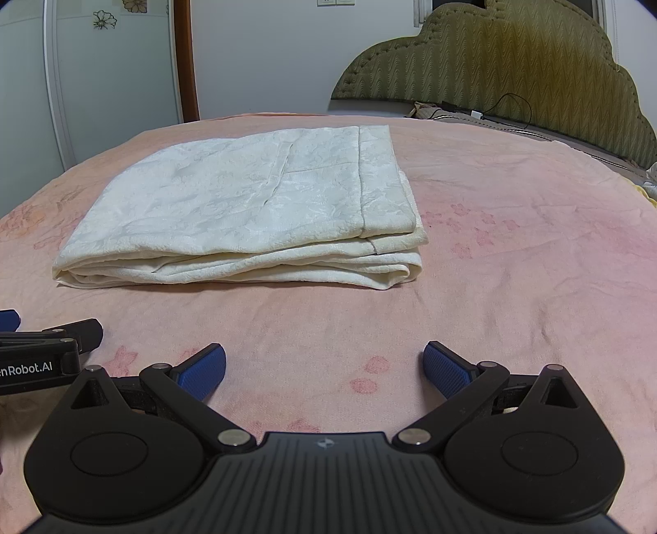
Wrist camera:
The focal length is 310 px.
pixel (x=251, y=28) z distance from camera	1143 mm.
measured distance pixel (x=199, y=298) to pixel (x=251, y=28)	1635 mm.
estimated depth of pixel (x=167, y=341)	152 mm.
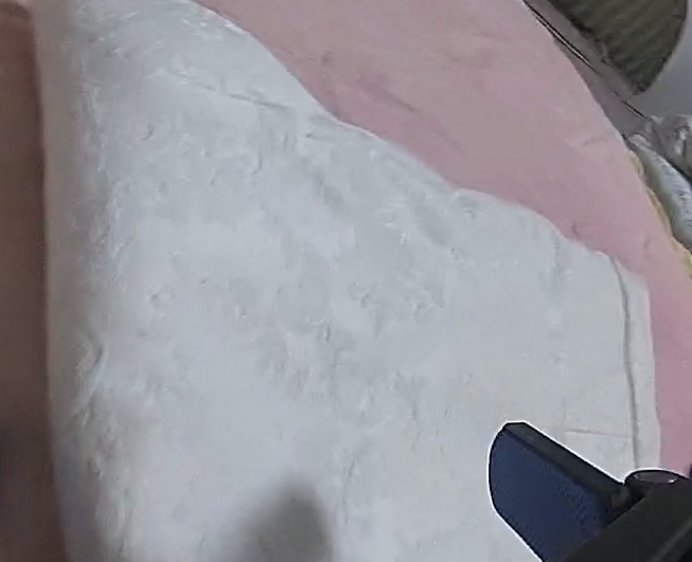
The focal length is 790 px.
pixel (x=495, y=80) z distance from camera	623 mm.
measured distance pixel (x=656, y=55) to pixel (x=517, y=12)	1606 mm.
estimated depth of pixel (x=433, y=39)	555 mm.
